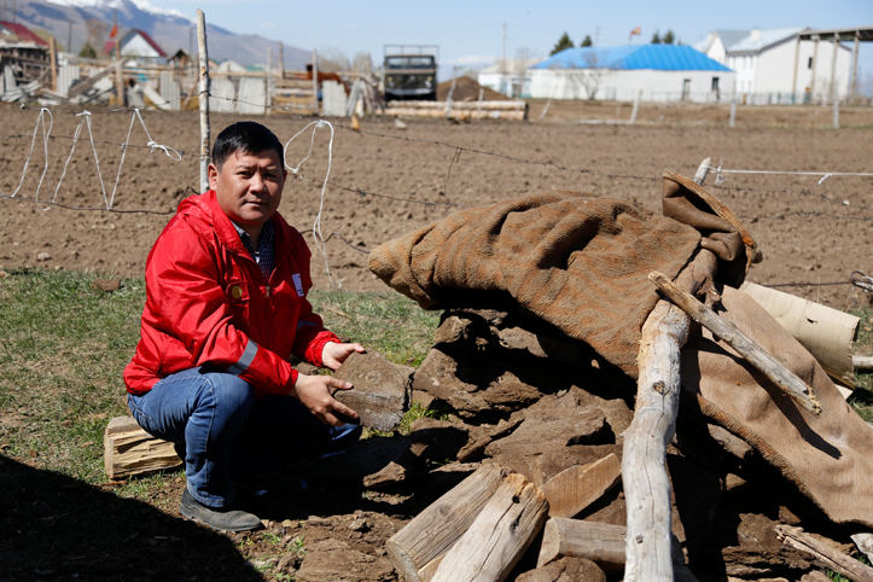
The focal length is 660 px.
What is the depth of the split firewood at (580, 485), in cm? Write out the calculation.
Edge pixels: (548, 513), (620, 462)
Actual size ≈ 32.7 cm
Size in pixels = √((620 − 548)² + (513 − 462)²) = 88 px
Distance from the camera = focal length × actual size / size in pixels = 660 × 32.7 / 88 = 245.3 cm
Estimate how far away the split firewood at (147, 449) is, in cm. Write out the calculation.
Edge pixels: (104, 461), (183, 461)
Actual size ≈ 35.8 cm
Size in pixels = 183 − 104 = 79 px
Distance from the camera = focal length × actual size / size in pixels = 660 × 35.8 / 79 = 299.1 cm
